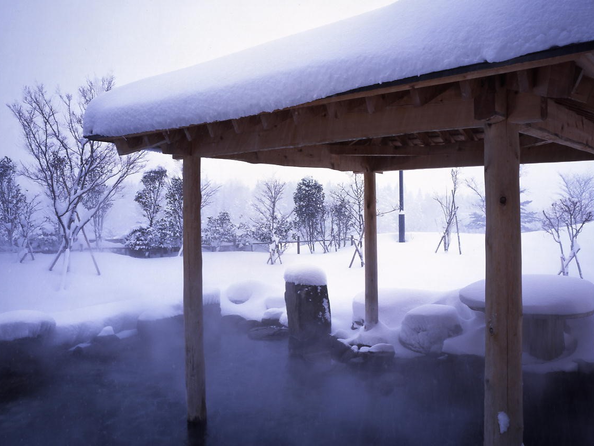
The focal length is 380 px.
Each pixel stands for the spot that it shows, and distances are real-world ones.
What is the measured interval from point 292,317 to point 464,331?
2947mm

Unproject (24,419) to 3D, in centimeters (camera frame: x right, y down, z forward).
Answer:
(-325, 237, 493)

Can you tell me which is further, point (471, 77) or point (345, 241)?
point (345, 241)

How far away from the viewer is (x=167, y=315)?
28.1 ft

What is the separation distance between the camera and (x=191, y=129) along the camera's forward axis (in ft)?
12.6

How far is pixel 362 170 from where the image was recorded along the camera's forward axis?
627 cm

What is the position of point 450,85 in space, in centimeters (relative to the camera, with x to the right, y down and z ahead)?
(97, -86, 232)

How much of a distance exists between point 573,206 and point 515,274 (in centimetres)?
1060

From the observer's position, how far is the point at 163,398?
5.33 metres

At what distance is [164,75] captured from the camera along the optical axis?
13.4 feet

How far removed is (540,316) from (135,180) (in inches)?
621

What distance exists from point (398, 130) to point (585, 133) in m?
1.88

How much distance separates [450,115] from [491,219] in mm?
722

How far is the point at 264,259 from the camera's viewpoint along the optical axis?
15.6 m

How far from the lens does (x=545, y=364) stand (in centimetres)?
490

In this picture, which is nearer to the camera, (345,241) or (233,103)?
(233,103)

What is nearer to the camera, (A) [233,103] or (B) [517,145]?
(B) [517,145]

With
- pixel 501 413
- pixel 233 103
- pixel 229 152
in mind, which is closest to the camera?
pixel 501 413

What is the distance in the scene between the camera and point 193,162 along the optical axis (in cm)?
420

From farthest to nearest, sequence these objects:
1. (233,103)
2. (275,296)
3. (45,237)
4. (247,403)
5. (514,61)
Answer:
(45,237), (275,296), (247,403), (233,103), (514,61)

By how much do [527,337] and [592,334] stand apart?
1.04 meters

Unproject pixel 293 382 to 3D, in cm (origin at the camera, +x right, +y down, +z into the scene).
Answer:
(-4, 228, 552)

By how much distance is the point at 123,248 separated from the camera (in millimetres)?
16182
